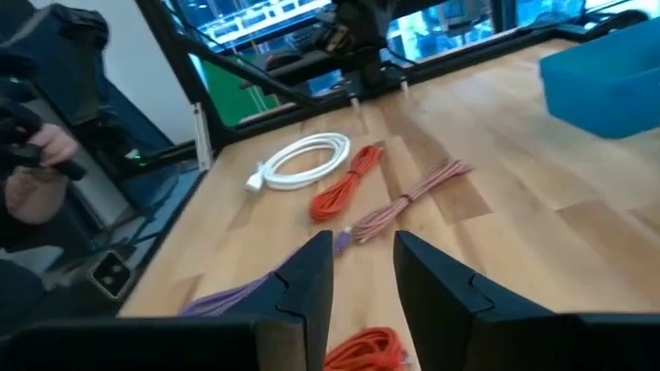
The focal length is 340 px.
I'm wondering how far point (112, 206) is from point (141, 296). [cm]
264.1
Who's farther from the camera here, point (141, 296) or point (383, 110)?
point (383, 110)
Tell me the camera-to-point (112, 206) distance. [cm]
254.3
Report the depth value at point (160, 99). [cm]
287.1
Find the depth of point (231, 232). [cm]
42.5
